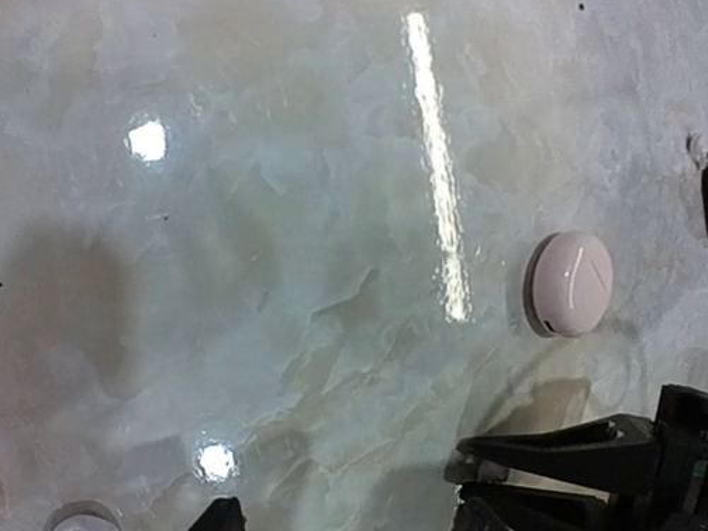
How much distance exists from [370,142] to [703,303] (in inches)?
13.21

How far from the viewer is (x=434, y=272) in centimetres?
17.9

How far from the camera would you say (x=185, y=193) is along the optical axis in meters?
0.132

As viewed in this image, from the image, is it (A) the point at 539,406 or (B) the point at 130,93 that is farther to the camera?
(A) the point at 539,406

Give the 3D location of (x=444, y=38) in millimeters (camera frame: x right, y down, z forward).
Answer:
(35, -88, 171)

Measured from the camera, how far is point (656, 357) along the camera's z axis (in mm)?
285

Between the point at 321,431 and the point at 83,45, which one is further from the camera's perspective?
the point at 321,431

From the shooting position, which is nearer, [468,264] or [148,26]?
[148,26]

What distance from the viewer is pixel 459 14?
174mm

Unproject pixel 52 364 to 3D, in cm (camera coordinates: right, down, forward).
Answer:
(-8.6, 2.8, 11.7)

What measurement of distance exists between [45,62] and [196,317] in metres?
0.088

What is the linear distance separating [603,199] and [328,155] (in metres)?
0.161

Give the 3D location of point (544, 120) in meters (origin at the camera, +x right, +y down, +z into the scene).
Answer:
(0.087, -0.067, 0.202)

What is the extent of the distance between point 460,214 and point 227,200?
90mm

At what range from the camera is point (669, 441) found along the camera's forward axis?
139 millimetres

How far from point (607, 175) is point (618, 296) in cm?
7.0

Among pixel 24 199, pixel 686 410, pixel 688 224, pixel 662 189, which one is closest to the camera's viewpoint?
pixel 24 199

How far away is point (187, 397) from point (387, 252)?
83 millimetres

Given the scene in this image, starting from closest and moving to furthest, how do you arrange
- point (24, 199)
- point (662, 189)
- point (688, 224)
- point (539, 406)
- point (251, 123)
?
point (24, 199) → point (251, 123) → point (539, 406) → point (662, 189) → point (688, 224)

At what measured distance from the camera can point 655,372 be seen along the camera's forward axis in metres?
0.287

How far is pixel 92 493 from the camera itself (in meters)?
0.124

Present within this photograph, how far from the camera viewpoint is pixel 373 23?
0.512 feet

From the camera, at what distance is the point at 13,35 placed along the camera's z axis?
0.332ft
